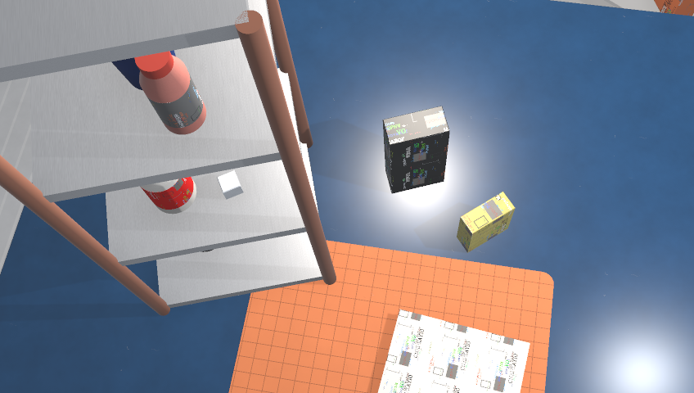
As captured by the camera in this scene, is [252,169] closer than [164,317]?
Yes

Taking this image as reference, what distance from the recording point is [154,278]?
118.6 cm

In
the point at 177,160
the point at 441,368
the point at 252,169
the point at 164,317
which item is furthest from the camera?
the point at 164,317

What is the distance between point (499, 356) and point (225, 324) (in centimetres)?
39.0

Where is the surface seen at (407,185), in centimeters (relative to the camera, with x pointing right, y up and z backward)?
(9.0, 1.6, -119.3)

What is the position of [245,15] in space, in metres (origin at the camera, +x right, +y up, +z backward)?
(-0.071, 0.127, -0.560)

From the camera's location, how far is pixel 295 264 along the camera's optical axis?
1161mm

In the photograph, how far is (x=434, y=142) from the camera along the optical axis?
107.3 cm

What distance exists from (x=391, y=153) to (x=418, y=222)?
0.517ft

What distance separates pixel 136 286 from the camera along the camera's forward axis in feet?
3.37

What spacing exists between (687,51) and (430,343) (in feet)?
2.06

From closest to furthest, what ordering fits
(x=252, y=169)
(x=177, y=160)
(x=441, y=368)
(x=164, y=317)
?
(x=177, y=160) → (x=252, y=169) → (x=441, y=368) → (x=164, y=317)

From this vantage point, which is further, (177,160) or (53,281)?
(53,281)

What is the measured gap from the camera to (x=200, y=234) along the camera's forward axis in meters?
0.96

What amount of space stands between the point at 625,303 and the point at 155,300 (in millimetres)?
656

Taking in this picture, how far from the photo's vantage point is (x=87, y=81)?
79.8 centimetres

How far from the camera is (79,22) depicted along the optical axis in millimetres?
567

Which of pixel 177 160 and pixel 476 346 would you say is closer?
pixel 177 160

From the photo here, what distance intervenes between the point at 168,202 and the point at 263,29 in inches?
16.65

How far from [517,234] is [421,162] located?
185 millimetres

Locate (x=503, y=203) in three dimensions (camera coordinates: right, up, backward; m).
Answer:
(0.216, -0.010, -1.101)

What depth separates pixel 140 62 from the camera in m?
0.68

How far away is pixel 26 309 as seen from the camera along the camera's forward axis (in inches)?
46.51
